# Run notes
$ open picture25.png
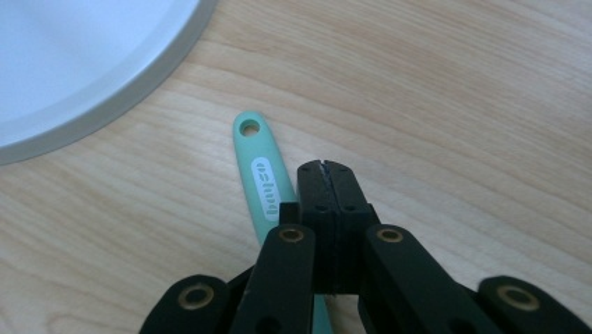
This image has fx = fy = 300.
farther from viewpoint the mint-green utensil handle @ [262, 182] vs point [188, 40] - point [188, 40]
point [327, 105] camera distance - 12.9cm
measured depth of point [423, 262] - 6.1cm
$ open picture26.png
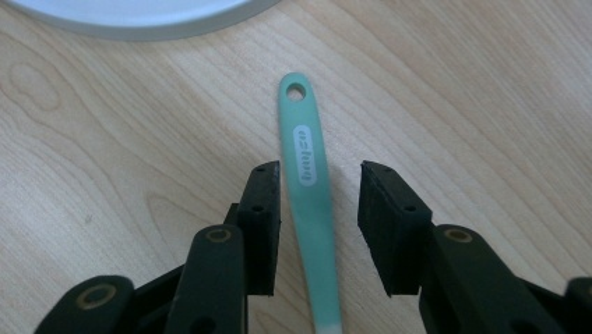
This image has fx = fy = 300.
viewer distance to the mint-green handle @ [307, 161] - 12.3cm
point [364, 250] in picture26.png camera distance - 13.1cm
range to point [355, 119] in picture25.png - 12.6cm
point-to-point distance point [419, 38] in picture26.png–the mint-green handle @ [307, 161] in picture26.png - 7.4cm
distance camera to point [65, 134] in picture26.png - 12.4cm
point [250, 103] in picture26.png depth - 12.9cm
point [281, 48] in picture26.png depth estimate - 13.0cm
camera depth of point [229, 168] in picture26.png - 12.8cm
